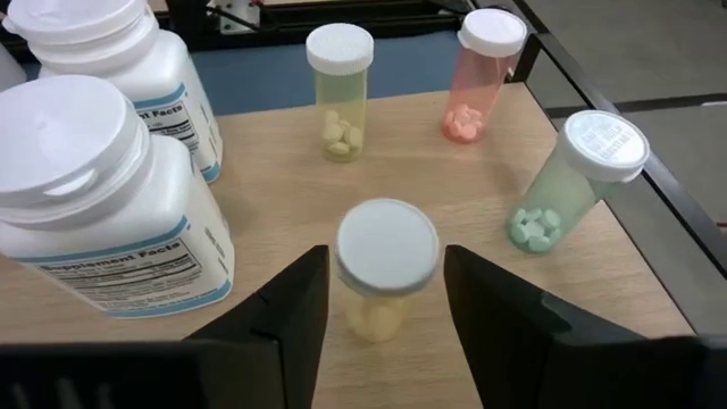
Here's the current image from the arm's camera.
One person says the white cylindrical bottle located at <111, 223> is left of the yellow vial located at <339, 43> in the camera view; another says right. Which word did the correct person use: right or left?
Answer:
left
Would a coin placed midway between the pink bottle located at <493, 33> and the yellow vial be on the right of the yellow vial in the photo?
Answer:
yes
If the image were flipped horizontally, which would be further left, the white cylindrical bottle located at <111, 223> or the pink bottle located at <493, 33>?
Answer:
the pink bottle
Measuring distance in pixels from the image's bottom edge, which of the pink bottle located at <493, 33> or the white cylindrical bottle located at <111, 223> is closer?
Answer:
the white cylindrical bottle
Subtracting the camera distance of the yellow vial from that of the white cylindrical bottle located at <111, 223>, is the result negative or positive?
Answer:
negative
